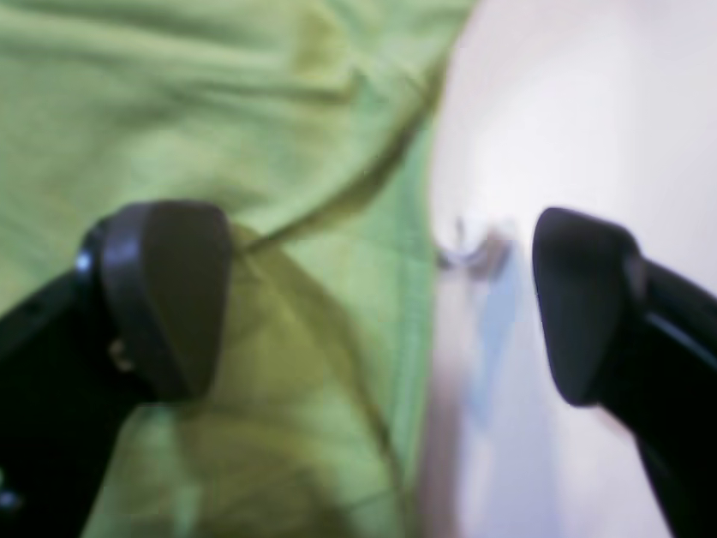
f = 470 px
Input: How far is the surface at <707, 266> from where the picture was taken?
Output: 12.5 cm
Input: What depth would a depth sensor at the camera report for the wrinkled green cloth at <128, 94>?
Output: 9.4 cm
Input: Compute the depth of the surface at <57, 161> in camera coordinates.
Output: 9.4 cm
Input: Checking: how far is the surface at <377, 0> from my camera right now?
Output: 11.8 cm
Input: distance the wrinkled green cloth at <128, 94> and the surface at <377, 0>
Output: 6.4 cm
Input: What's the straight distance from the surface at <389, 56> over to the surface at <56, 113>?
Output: 7.4 cm
